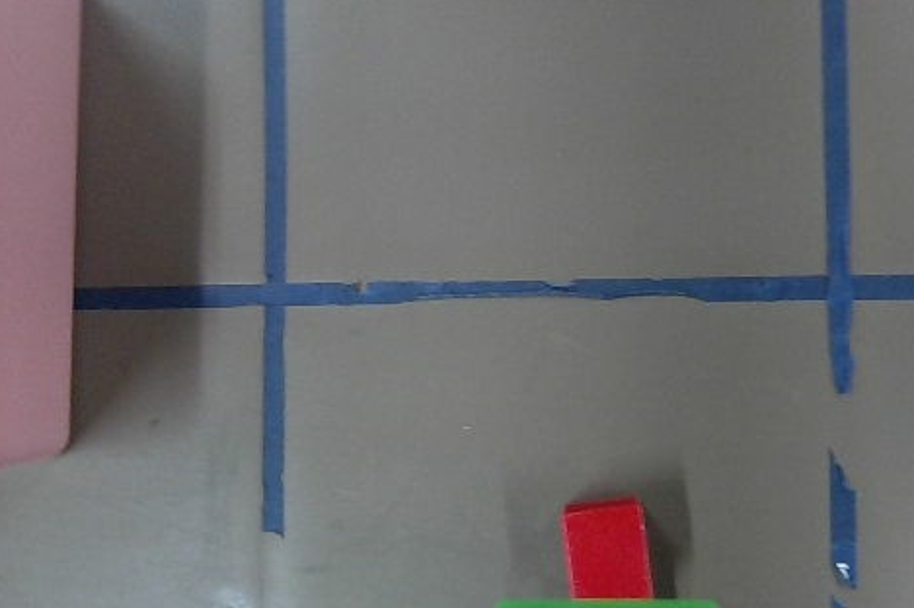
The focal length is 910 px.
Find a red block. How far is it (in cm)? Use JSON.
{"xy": [603, 532], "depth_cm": 34.5}
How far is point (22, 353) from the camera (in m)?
0.37
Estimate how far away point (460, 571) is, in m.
0.39
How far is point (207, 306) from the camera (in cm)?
40.1
